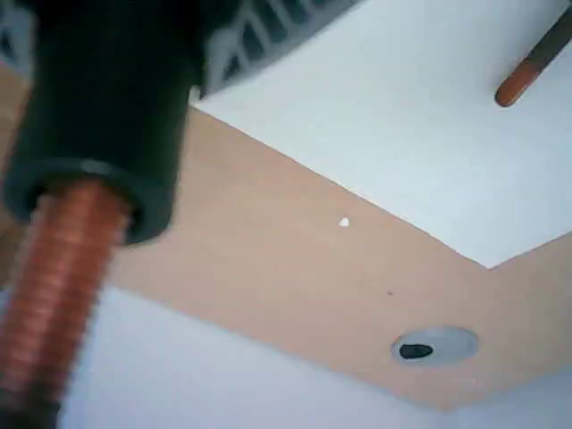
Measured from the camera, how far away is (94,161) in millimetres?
57

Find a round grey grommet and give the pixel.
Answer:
(435, 345)
